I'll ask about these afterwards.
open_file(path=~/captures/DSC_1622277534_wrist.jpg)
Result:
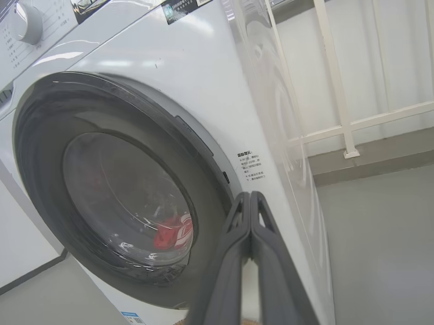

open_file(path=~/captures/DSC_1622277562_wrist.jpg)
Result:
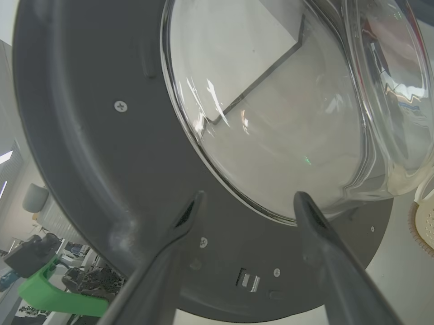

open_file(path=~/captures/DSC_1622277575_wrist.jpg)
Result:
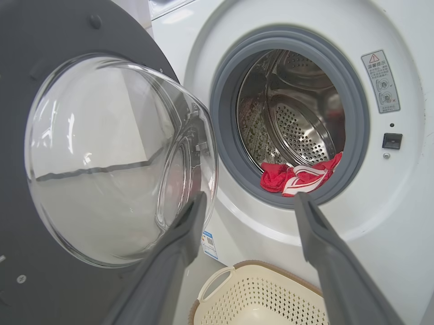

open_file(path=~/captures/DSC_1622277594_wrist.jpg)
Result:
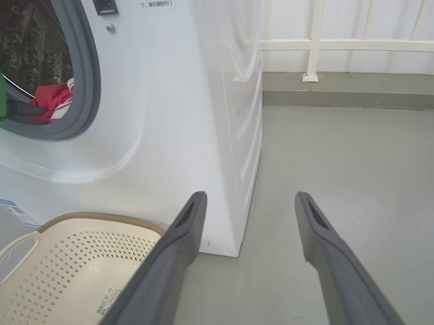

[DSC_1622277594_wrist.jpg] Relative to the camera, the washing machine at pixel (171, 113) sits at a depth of 27.1 centimetres.
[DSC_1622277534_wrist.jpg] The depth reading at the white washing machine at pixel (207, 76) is 29.8 centimetres.
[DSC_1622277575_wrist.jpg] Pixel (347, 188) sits 35.3 centimetres from the camera.
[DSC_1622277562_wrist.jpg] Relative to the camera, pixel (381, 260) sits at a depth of 53.6 centimetres.
